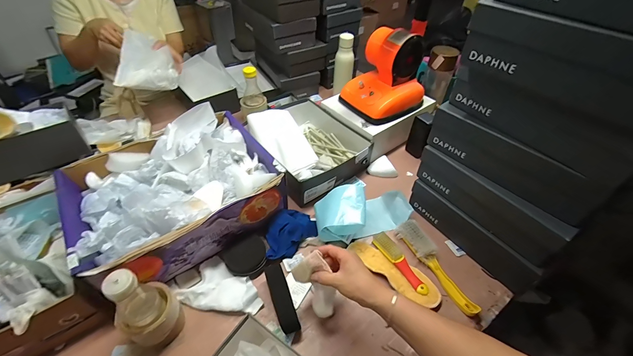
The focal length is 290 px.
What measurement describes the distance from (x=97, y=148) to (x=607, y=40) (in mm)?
1087

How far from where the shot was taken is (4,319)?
439 mm

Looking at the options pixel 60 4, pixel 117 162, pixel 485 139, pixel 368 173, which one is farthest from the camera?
pixel 60 4

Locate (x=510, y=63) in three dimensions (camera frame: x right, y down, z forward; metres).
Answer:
(0.292, -0.172, 0.431)

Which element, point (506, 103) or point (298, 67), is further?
point (298, 67)

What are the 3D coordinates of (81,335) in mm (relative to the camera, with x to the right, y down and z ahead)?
(-439, 293, 536)

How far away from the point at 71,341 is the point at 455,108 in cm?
84.5

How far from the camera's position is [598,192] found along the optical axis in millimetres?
444

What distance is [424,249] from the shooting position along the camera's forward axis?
2.082ft

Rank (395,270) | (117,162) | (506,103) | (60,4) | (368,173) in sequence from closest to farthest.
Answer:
(506,103)
(395,270)
(117,162)
(368,173)
(60,4)

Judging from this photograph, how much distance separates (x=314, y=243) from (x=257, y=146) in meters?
0.282

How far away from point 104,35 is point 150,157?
49.2 centimetres

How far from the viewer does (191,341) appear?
1.743ft

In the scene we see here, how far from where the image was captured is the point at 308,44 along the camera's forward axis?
3.257ft

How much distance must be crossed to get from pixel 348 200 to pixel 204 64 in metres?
0.729

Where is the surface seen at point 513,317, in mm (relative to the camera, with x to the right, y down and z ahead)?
(596, 421, 866)

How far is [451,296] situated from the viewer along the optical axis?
58.7 cm

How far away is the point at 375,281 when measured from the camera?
0.449m

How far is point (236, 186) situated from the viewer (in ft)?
2.090

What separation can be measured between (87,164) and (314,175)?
0.524 meters

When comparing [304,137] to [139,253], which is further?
[304,137]

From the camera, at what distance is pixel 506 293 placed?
0.594m

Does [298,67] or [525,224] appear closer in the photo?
[525,224]
